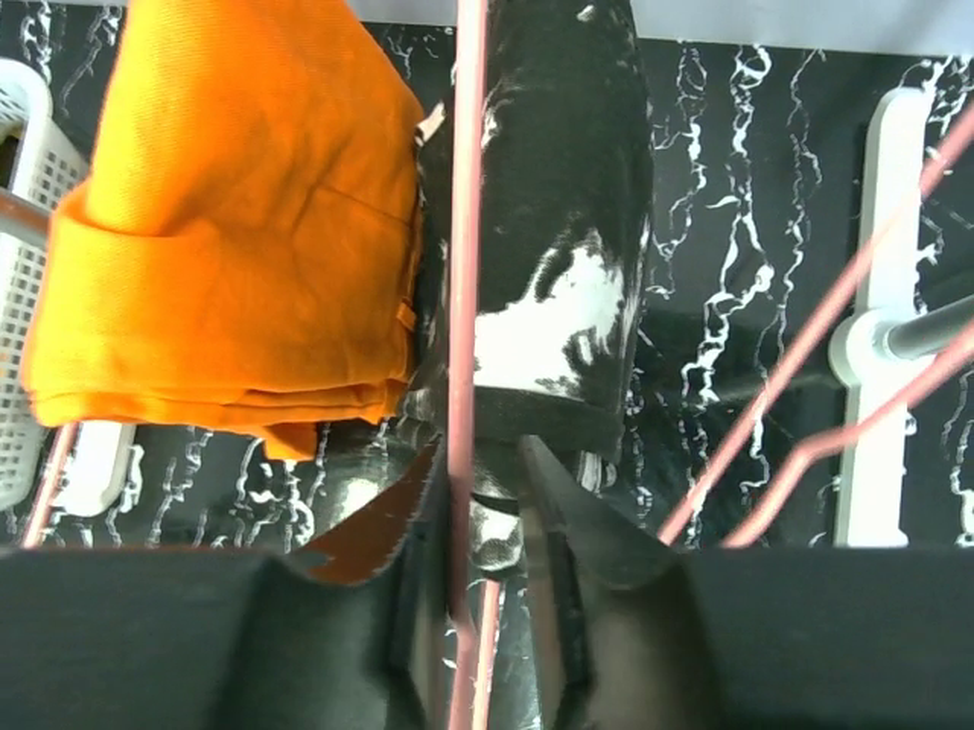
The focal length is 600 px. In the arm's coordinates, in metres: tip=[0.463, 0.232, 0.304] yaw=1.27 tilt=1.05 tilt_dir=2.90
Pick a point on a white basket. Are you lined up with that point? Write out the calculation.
White basket: at (49, 168)
Where the gripper would land if lowered vertically: (498, 453)
Error right in the picture ≈ -0.330 m
Error up in the picture ≈ 0.209 m
Picture right, in the arm's axes = (cos(yaw), sin(yaw)) = (cos(1.27), sin(1.27)) = (0.296, 0.955)
Picture up, in the arm's axes = (-sin(yaw), cos(yaw)) = (-0.955, 0.296)
Move = error right × picture right + error up × picture up = -0.330 × (0.296, 0.955) + 0.209 × (-0.955, 0.296) = (-0.297, -0.253) m
Goal = tip + move = (0.463, 0.232) + (-0.297, -0.253) = (0.166, -0.021) m
Distance to move = √((-0.297)² + (-0.253)²) = 0.390 m
Lined up (within 0.02 m)? 0.390 ≥ 0.02, so no
